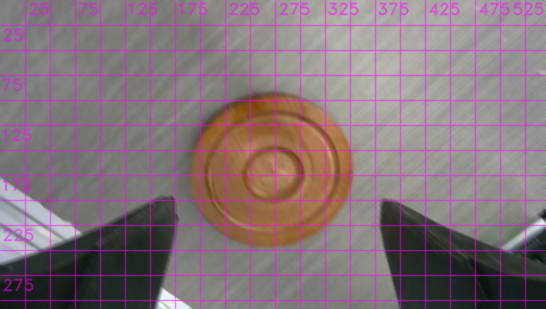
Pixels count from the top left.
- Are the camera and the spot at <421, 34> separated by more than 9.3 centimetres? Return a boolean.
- True
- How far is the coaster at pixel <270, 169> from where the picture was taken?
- 23.8 centimetres
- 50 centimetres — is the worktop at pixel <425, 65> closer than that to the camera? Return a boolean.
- True
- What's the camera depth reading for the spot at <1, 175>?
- 22.8 centimetres
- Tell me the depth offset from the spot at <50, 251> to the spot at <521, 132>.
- 16.7 centimetres
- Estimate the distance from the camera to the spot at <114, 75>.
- 21.5 centimetres
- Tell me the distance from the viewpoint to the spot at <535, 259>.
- 28.2 centimetres
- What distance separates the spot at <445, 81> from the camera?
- 23.7 centimetres
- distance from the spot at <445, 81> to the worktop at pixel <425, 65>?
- 2.0 centimetres
